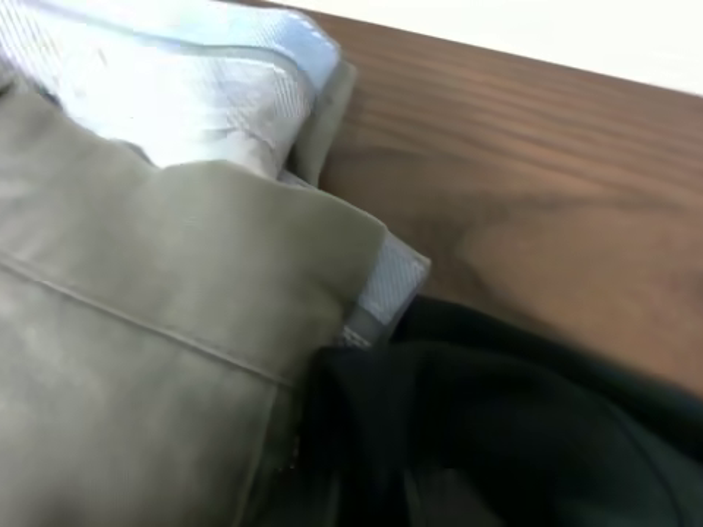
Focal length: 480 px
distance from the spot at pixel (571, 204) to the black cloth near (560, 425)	8 cm
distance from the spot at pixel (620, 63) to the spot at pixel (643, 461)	17 cm
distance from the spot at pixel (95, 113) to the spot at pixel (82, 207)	3 cm
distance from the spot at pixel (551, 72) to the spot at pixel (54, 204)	20 cm
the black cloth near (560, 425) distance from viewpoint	15 cm
